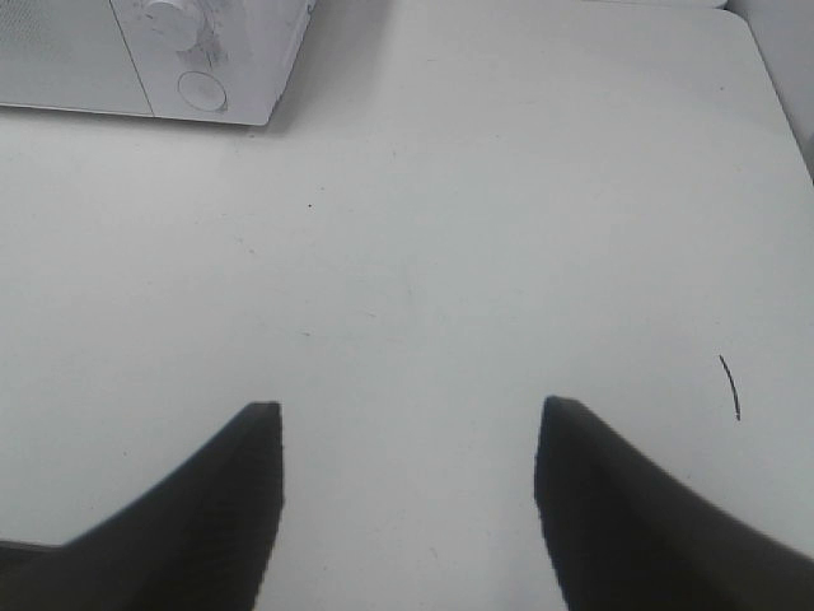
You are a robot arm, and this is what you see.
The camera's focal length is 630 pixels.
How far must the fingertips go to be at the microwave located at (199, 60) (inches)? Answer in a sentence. The separation between the fingertips and the microwave located at (199, 60) measures 16.3 inches.
